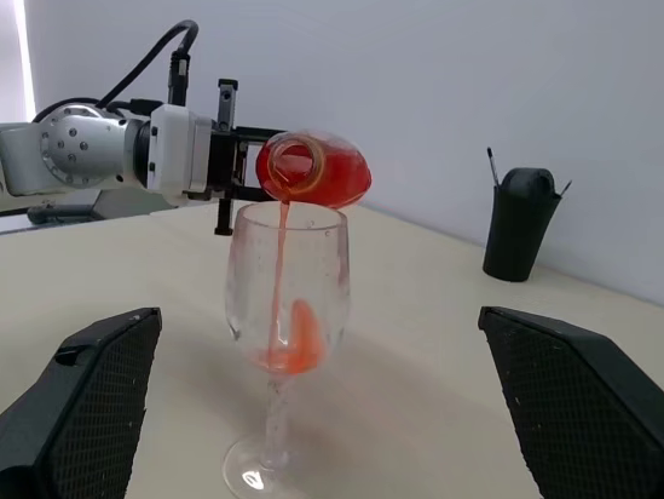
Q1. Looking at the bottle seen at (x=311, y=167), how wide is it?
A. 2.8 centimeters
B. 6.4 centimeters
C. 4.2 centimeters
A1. C. 4.2 centimeters

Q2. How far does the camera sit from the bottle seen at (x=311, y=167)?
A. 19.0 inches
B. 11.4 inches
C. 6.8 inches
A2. B. 11.4 inches

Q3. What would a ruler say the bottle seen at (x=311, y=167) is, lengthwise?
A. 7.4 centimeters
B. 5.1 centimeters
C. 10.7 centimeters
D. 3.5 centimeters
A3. A. 7.4 centimeters

